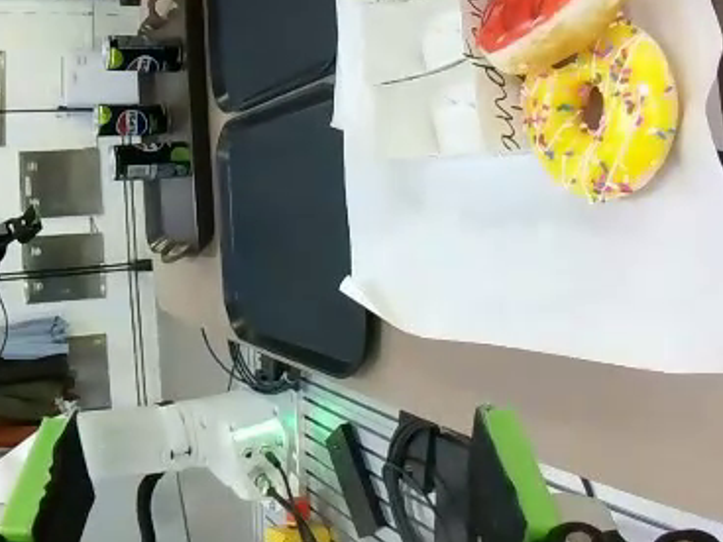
[request] Compared with the spot at x=665, y=417, is the spot at x=279, y=195 farther from the camera? Reply YES or NO.
[reply] YES
[request] Roughly how far is the spot at x=665, y=417 from the spot at x=496, y=181 in the actual scene?
[reply] approximately 16.7 cm
[request] Compare the depth of the spot at x=537, y=356 and the spot at x=4, y=122. Which is farther?
[reply] the spot at x=4, y=122
